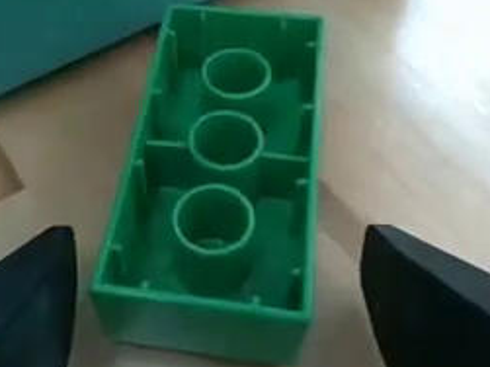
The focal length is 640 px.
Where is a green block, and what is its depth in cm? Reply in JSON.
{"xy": [205, 270], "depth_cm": 9.6}
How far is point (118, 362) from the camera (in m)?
0.11
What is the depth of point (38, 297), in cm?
8.0
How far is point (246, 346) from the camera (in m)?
0.10
